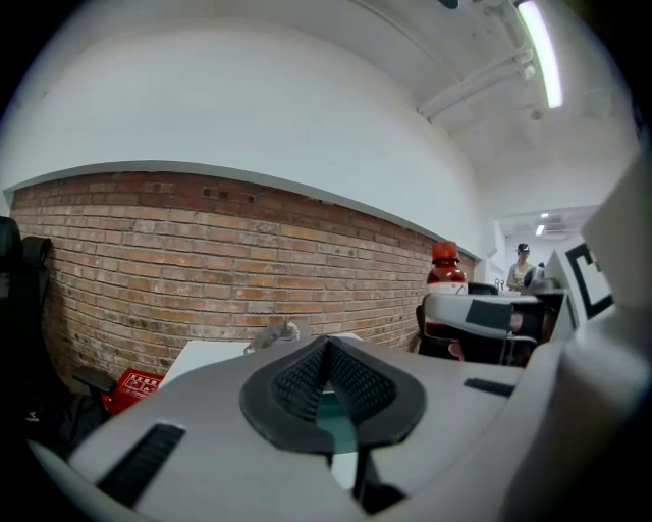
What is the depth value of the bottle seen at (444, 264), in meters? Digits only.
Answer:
0.140
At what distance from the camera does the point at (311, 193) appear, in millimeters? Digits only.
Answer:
645
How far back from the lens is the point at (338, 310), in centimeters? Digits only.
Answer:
79.9
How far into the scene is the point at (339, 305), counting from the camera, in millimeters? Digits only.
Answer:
801
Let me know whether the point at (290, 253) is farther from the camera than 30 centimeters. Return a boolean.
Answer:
true
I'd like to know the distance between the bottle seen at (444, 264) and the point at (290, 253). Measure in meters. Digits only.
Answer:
0.620
